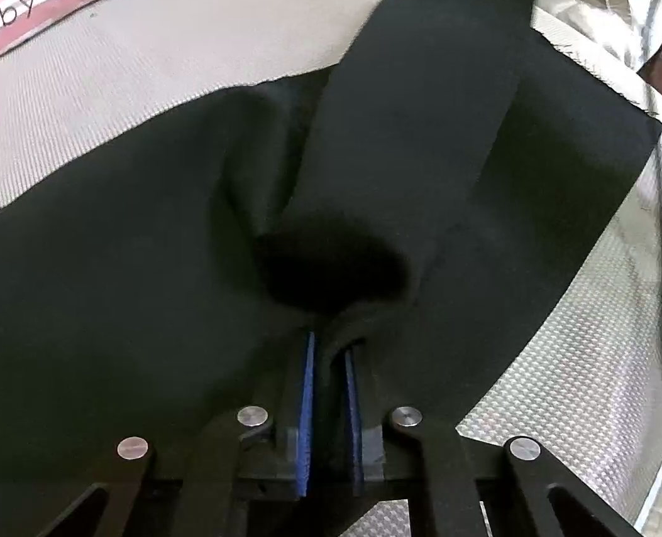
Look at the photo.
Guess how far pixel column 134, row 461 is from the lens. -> About 6cm.
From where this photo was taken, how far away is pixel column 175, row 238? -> I'd say 15cm.
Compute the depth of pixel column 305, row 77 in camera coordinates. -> That's 21cm.
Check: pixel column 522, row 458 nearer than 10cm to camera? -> yep
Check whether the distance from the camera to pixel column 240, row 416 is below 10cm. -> yep
